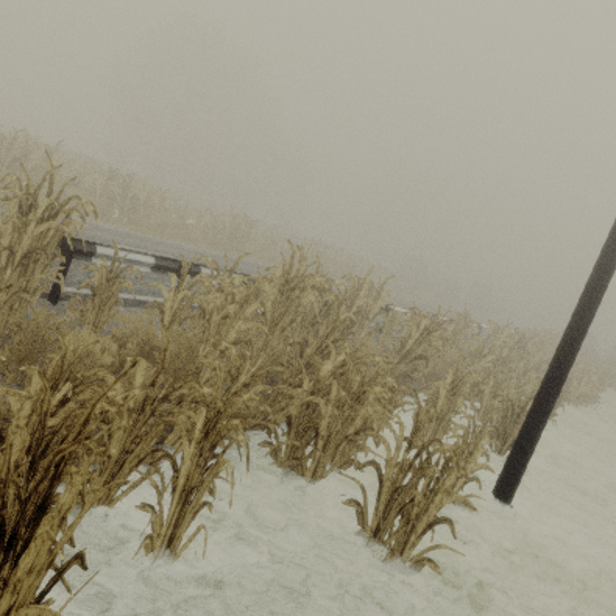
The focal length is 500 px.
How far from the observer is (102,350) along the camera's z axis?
233 inches

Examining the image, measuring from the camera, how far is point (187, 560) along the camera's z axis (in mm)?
4339

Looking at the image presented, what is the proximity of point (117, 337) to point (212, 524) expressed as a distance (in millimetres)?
2641

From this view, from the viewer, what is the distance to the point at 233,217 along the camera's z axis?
24.1 metres

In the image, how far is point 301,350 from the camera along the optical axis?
22.8ft

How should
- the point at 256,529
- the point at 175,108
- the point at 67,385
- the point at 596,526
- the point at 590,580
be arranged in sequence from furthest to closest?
1. the point at 175,108
2. the point at 596,526
3. the point at 590,580
4. the point at 256,529
5. the point at 67,385

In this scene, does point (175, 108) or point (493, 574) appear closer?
point (493, 574)

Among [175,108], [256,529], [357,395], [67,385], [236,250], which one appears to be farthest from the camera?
[175,108]

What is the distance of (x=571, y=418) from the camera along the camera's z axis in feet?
58.0

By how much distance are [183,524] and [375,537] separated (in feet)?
6.41

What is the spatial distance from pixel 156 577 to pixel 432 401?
482cm

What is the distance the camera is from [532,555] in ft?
21.0

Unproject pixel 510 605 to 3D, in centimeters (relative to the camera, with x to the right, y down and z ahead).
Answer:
(218, 315, 515)

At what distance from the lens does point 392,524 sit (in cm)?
479

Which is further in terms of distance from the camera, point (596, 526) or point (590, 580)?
point (596, 526)

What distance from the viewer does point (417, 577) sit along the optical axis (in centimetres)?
510

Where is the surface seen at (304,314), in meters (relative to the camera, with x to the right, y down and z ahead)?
(0.01, 0.08, 8.22)

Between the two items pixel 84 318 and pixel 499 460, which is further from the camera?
pixel 499 460

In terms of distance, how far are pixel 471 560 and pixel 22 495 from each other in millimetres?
5063

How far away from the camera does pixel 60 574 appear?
2335 millimetres
